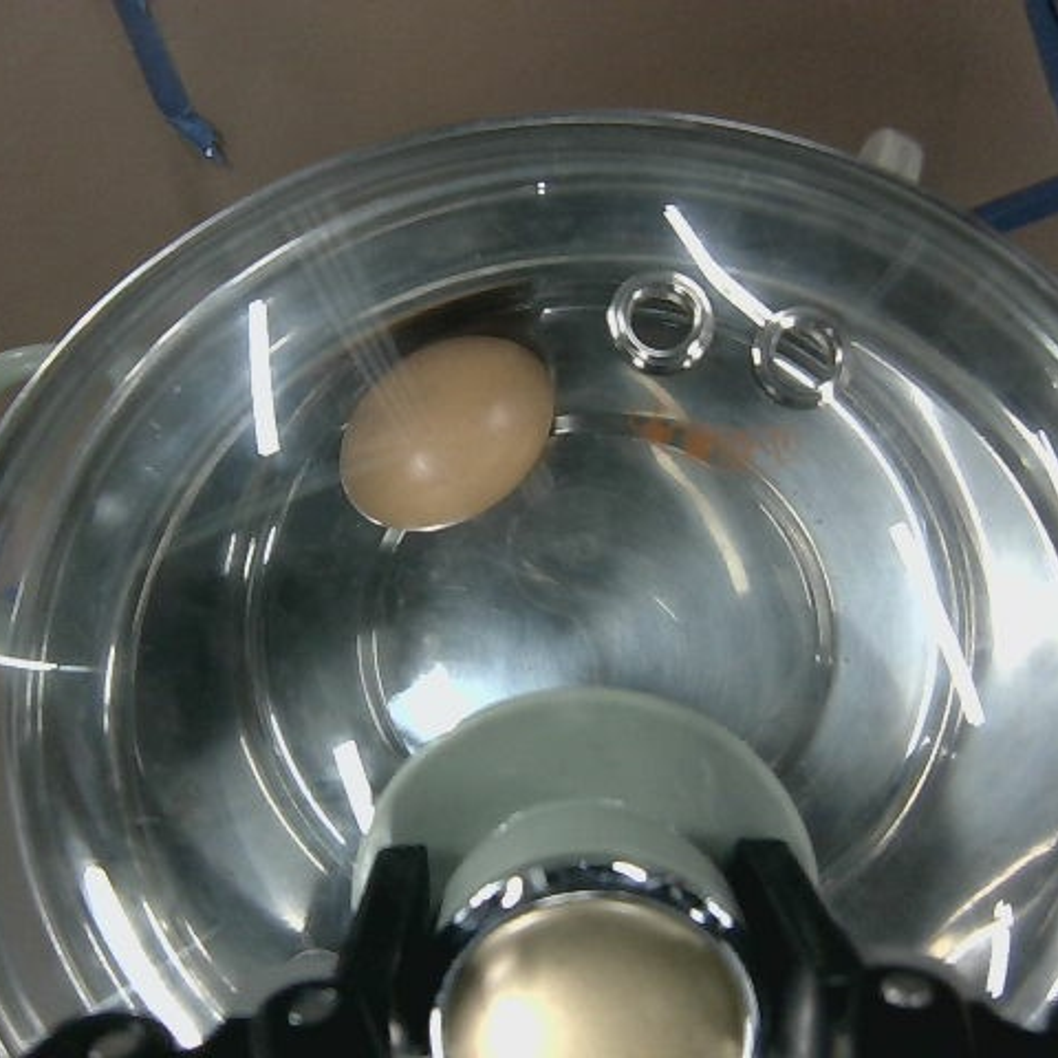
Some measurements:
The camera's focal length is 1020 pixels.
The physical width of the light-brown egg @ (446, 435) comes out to 61 mm.
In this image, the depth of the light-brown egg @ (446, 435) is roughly 249 mm.
